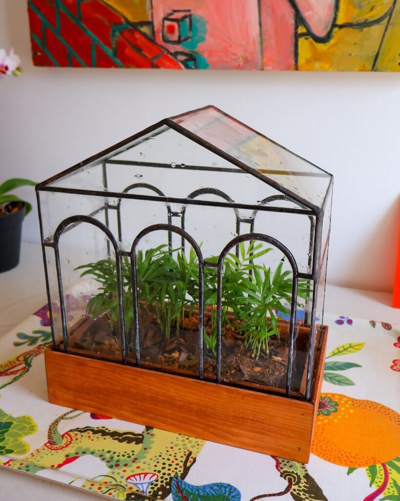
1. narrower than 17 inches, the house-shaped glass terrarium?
yes
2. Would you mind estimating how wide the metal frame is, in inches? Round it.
I'd say 11 inches.
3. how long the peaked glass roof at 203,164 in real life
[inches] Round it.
That's around 12 inches.
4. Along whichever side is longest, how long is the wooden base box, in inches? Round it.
I make the wooden base box about 11 inches.
